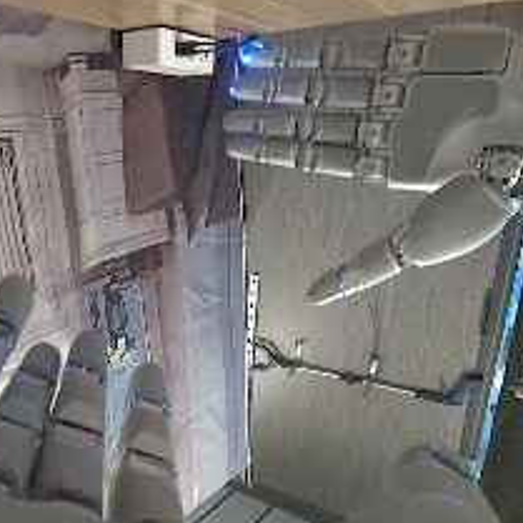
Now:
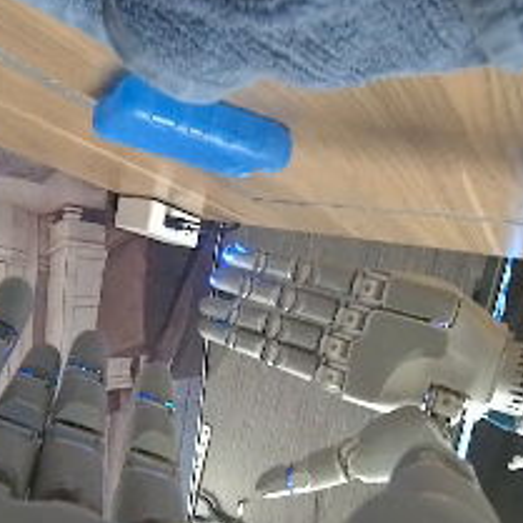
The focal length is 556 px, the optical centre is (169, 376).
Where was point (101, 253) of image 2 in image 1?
[116, 102]
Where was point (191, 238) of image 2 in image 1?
[207, 63]
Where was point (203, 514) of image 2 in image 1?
[262, 361]
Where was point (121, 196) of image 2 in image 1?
[125, 32]
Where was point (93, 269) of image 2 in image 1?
[111, 120]
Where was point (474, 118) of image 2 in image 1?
out of view
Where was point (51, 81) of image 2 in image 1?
out of view
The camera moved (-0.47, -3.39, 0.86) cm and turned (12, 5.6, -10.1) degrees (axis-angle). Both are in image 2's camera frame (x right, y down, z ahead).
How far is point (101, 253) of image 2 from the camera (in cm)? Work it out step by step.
In image 1: (116, 102)
Lens distortion: small, but non-square pixels can throw off triangulation
Depth ≈ 81.2 cm
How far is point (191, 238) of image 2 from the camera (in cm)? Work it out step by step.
In image 1: (207, 63)
Lens distortion: small, but non-square pixels can throw off triangulation
Depth ≈ 85.8 cm
